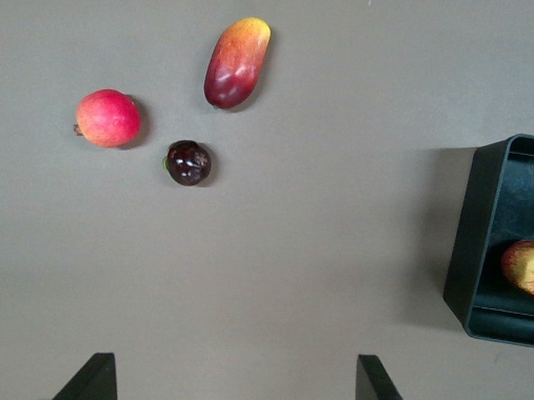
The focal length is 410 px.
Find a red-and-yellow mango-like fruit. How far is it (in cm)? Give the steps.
Position in the image: (235, 64)
Edges: (221, 107), (251, 16)
Apparent size = √((251 − 221)² + (107 − 16)²) = 96 px
Physical size ≈ 11.7 cm
Distance = focal length × physical size ÷ apparent size = 410 × 11.7 ÷ 96 = 50.0 cm
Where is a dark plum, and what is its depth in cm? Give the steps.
Position in the image: (186, 161)
Edges: (170, 145), (203, 179)
Apparent size = √((203 − 170)² + (179 − 145)²) = 47 px
Physical size ≈ 6.2 cm
Distance = focal length × physical size ÷ apparent size = 410 × 6.2 ÷ 47 = 54.1 cm
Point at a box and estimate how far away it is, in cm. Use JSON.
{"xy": [521, 196], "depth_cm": 55.2}
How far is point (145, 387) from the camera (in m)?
0.64
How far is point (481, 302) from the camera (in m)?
0.58
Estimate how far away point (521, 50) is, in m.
0.53
